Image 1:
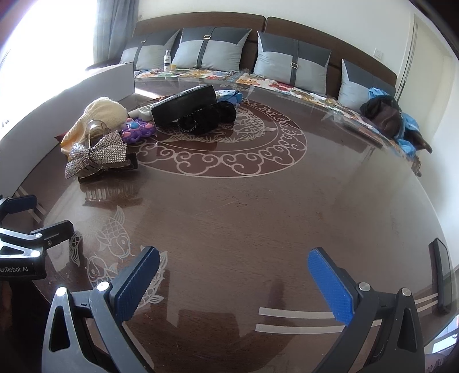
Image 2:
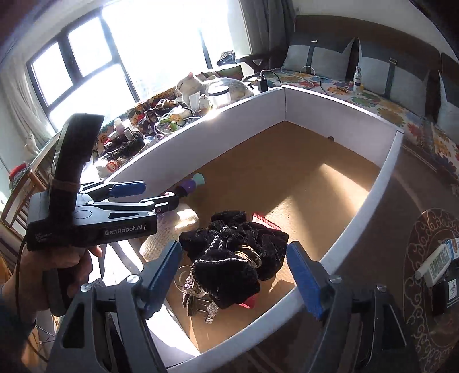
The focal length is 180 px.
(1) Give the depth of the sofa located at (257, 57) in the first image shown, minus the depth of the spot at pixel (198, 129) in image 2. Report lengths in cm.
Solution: 71.4
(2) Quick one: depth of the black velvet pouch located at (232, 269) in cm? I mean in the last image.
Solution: 13.3
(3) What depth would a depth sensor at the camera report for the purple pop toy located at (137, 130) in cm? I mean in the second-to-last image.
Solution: 21.2
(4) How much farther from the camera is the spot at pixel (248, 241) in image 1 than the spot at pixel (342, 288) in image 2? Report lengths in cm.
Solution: 8.4
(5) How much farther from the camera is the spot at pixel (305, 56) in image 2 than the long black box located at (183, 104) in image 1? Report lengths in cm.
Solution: 70.2
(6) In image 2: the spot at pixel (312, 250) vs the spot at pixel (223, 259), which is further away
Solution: spot at pixel (312, 250)
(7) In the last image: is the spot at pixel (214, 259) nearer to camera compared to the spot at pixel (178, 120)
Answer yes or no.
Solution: Yes.
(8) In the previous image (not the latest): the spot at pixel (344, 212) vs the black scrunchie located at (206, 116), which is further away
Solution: black scrunchie located at (206, 116)
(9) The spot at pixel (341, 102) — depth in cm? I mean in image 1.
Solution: 100.7
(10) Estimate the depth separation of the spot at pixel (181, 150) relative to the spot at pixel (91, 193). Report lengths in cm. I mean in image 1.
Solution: 6.6
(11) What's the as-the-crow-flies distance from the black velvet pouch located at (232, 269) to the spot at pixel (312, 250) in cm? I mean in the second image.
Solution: 13.2
